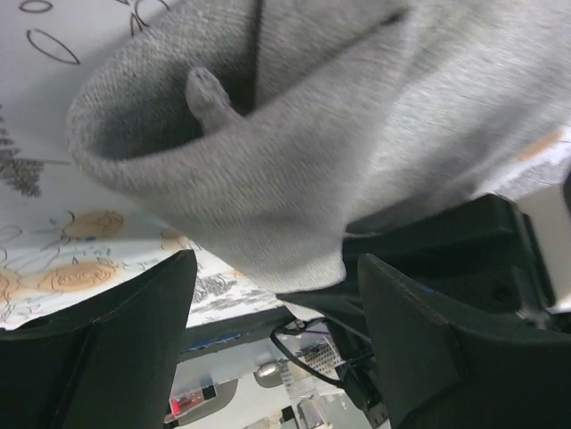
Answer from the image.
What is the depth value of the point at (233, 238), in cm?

11.0 centimetres.

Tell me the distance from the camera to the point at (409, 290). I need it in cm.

9.9 centimetres.

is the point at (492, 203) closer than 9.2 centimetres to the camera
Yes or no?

No.

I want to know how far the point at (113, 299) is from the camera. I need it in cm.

9.1 centimetres.

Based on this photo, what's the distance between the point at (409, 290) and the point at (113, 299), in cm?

8.1 centimetres.

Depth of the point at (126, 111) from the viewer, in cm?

8.3 centimetres.

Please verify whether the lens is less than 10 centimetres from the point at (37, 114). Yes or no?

Yes.

